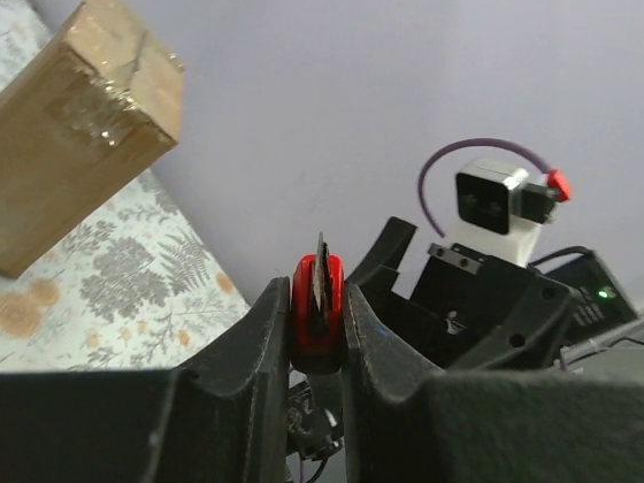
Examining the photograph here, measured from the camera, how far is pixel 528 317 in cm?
24.3

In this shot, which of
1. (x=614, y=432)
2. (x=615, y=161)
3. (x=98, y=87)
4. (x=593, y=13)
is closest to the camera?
(x=614, y=432)

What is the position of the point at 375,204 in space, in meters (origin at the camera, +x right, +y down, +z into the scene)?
(0.089, -0.062, 0.754)

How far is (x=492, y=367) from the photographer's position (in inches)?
9.10

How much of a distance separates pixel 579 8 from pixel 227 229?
25.16 inches

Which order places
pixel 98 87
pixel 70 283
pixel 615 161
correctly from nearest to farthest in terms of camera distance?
pixel 98 87 < pixel 70 283 < pixel 615 161

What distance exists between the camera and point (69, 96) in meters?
0.318

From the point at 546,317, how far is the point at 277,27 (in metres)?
0.627

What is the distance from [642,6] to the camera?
0.620m

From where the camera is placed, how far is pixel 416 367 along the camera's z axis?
0.079 meters

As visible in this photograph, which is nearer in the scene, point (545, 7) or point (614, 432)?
point (614, 432)

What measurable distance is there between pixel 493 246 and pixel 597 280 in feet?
0.246

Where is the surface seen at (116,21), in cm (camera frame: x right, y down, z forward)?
(-17.9, -19.2, 38.7)

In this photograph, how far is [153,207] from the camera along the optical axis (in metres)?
0.692

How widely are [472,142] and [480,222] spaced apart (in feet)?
1.434

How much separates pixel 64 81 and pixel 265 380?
1.059ft

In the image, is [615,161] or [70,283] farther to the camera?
[615,161]

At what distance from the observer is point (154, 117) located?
1.145 feet

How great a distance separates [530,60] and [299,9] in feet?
1.170

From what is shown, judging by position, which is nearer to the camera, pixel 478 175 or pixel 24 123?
pixel 478 175

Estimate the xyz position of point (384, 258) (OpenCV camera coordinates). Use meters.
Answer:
(0.043, 0.011, 0.311)

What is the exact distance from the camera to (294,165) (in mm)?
755

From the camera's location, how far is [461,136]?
70.4 centimetres
